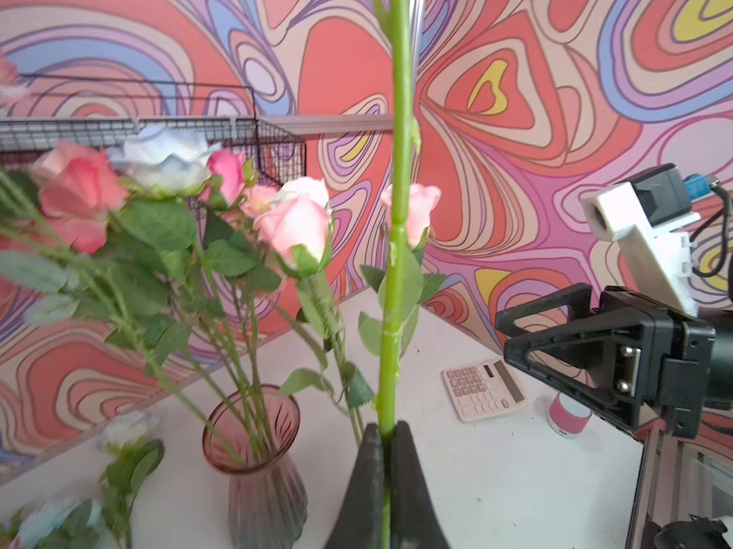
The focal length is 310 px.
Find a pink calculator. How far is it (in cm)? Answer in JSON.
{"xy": [485, 393], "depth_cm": 63.3}
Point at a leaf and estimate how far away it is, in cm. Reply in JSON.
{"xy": [27, 269], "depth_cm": 21.8}
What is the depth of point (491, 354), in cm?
75.5
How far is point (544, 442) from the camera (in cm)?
57.6
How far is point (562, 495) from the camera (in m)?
0.501
